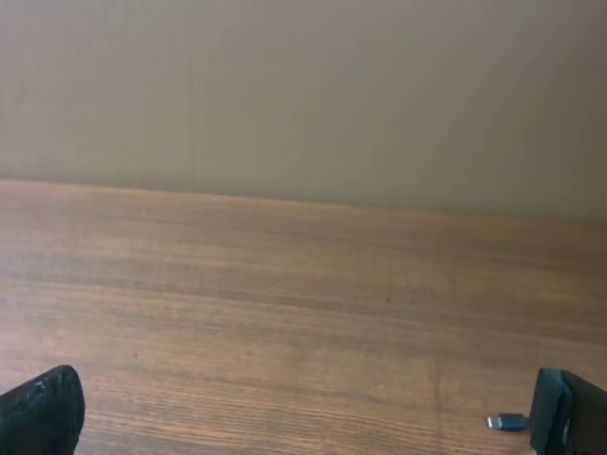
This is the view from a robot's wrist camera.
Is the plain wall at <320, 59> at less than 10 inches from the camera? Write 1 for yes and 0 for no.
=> 0
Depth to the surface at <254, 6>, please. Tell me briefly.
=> About 21.3 inches.
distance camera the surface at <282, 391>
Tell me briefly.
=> Roughly 13.3 inches from the viewpoint.
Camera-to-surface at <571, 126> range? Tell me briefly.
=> Approximately 22.1 inches.
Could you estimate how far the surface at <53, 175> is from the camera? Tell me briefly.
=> Estimated at 26.7 inches.
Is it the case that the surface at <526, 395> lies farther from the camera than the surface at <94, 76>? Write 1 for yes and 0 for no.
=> 0
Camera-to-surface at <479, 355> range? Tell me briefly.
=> Roughly 14.8 inches.
